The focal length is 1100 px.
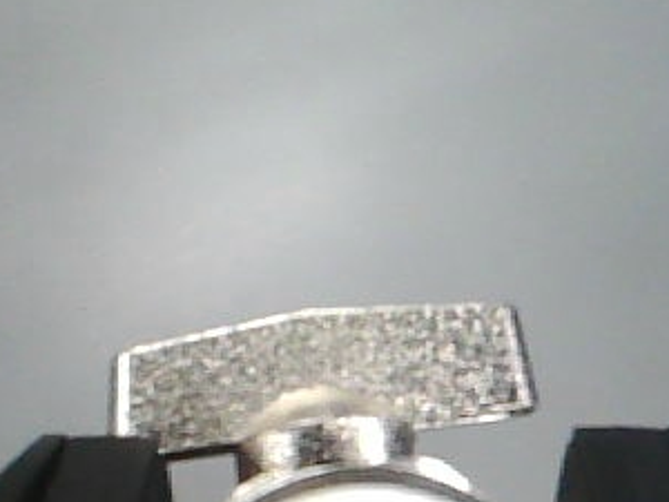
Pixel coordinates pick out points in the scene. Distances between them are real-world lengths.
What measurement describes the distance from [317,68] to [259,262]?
0.862 ft

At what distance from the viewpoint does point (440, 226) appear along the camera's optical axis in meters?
1.228

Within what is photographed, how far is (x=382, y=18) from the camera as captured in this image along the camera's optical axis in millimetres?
1349

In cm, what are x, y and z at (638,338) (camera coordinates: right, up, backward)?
(31.9, -9.1, -116.7)

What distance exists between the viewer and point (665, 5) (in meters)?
1.342

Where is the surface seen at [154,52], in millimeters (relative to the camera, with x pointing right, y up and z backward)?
(-219, 243, -1342)

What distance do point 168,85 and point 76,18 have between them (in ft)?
0.516

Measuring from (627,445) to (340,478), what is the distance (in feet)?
0.091

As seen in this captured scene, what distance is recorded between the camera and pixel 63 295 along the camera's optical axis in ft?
3.960

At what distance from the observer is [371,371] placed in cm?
12.5

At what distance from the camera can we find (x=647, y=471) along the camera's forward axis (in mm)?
103

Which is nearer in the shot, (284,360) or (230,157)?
(284,360)

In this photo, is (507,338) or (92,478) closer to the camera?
(92,478)

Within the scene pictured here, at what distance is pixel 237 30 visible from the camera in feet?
4.431

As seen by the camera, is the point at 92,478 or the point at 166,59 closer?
the point at 92,478

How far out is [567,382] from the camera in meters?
1.146

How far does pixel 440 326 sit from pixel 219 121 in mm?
1181

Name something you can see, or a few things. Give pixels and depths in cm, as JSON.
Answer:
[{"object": "small silvery lever-handled valve", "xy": [328, 382], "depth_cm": 12.1}]
